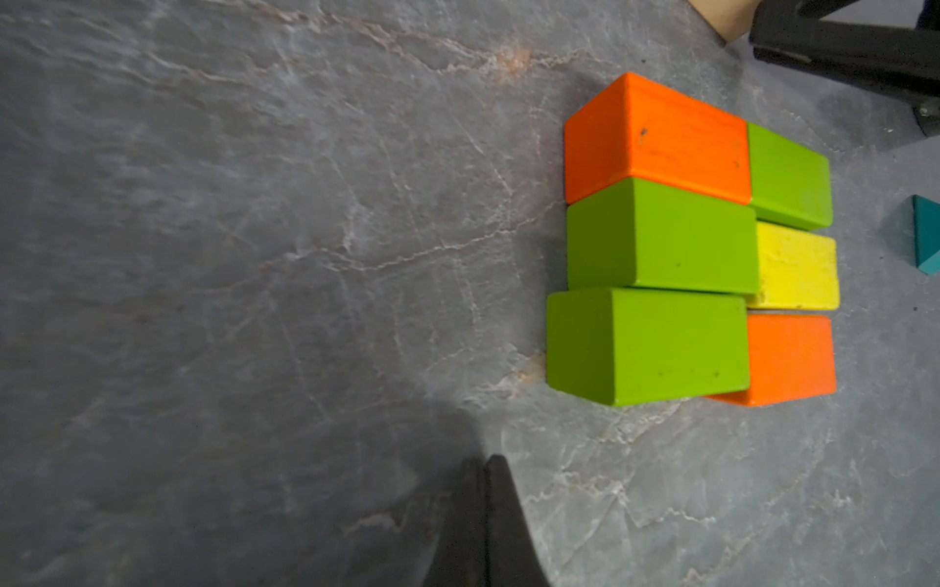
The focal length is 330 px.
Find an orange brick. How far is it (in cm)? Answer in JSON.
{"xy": [647, 133], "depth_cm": 9.7}
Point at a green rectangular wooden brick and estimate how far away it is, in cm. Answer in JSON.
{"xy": [791, 190], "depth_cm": 12.7}
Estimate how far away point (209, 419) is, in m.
0.07
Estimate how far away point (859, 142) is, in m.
0.23
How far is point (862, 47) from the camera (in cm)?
12.7
